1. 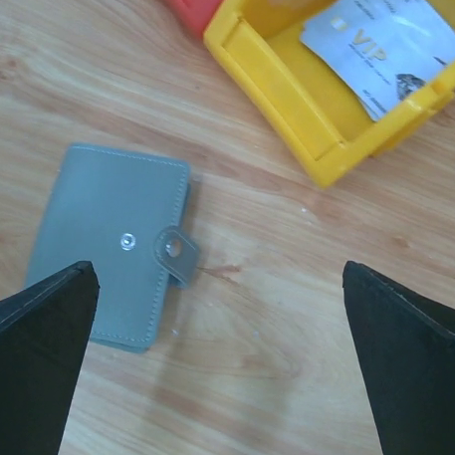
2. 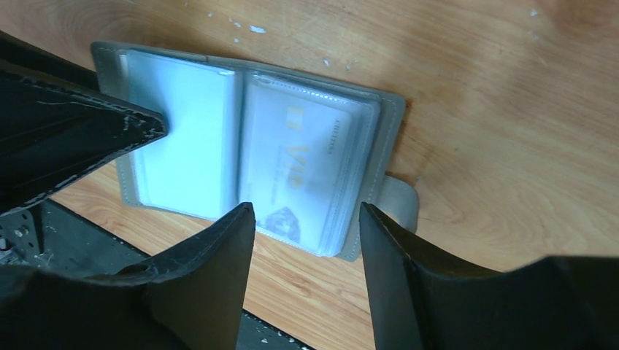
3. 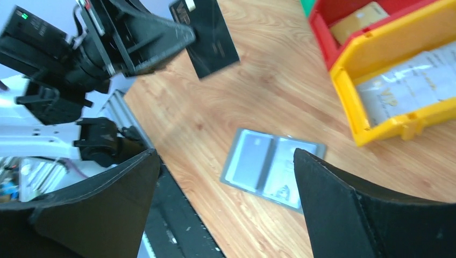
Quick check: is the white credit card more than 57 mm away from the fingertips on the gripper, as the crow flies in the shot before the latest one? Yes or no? No
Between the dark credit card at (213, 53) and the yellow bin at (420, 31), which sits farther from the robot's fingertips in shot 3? The yellow bin
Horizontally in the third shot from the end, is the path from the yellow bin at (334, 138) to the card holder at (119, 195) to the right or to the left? Left
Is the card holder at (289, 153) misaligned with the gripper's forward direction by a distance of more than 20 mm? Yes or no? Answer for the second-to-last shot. No
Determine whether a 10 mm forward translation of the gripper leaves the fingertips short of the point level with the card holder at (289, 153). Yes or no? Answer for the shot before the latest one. Yes
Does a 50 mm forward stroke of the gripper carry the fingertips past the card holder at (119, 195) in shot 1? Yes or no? No
